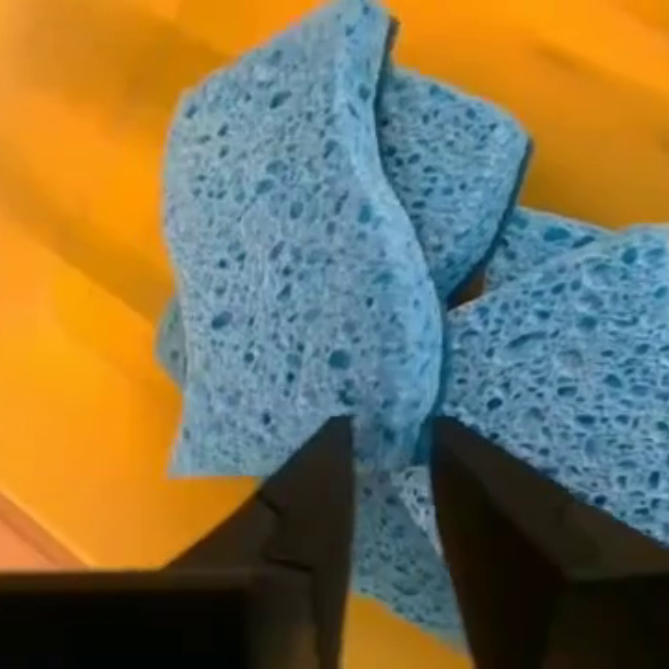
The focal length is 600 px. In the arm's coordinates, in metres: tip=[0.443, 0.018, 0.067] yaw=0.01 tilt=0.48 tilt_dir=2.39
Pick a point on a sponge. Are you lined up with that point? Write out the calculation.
Sponge: at (307, 298)
Where the gripper would land: (396, 437)
Offset right in the picture ≈ -0.021 m
Offset up in the picture ≈ 0.025 m
Picture right, in the arm's axes = (cos(yaw), sin(yaw)) = (cos(0.01), sin(0.01)) = (1.000, 0.010)
Picture up, in the arm's axes = (-sin(yaw), cos(yaw)) = (-0.010, 1.000)
Move = offset right · picture right + offset up · picture up = -0.021 · (1.000, 0.010) + 0.025 · (-0.010, 1.000) = (-0.021, 0.025) m
Goal = tip + move = (0.443, 0.018) + (-0.021, 0.025) = (0.422, 0.043) m
Length of the move = √((-0.021)² + 0.025²) = 0.033 m
Lined up (within 0.02 m)? 0.033 ≥ 0.02, so no
